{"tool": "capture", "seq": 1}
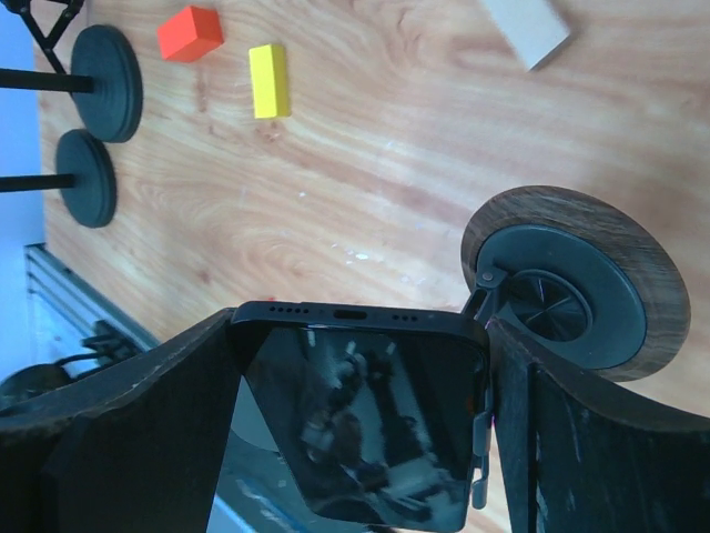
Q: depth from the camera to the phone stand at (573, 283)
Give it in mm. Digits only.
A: 170
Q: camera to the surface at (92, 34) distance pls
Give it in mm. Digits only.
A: 473
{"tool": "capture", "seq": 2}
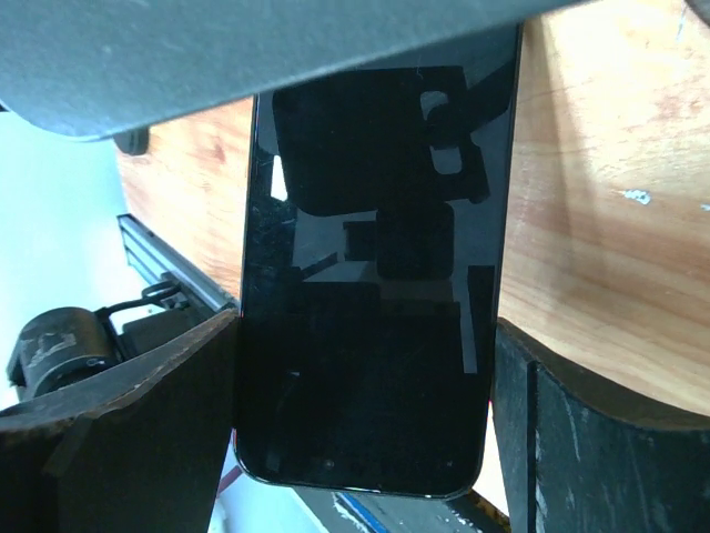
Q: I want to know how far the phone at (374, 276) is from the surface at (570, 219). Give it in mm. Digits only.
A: 58
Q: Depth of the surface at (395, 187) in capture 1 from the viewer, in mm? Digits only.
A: 320
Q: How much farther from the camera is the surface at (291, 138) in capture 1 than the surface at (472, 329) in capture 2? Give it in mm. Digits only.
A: 241
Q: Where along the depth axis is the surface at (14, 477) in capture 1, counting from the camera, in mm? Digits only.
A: 61
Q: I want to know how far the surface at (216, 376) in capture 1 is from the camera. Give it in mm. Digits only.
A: 125
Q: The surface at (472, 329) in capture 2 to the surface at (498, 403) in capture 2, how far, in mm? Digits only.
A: 21
